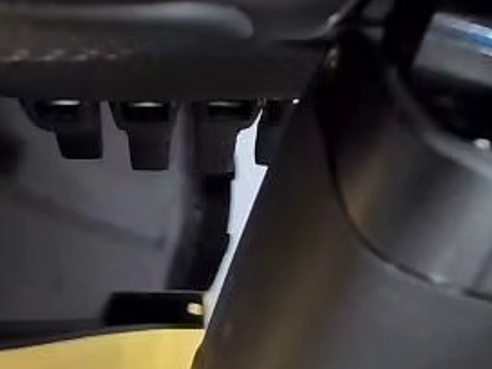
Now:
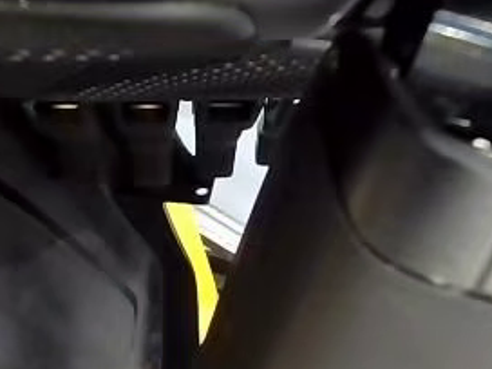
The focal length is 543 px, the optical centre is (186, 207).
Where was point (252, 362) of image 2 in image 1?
on the gripper
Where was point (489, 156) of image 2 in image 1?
on the gripper
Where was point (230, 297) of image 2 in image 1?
on the gripper
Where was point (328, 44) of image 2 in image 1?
on the gripper
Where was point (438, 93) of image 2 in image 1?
on the gripper
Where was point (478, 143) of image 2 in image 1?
on the gripper
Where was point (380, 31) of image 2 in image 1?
on the gripper
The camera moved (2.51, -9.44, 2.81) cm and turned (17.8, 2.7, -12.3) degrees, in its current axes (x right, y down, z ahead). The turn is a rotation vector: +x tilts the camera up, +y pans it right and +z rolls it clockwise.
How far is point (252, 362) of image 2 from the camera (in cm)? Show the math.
In image 1: it moves with the camera, so can't triangulate
Estimated depth ≈ 7.2 cm
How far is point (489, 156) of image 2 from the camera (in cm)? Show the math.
In image 1: it moves with the camera, so can't triangulate
Estimated depth ≈ 5.0 cm
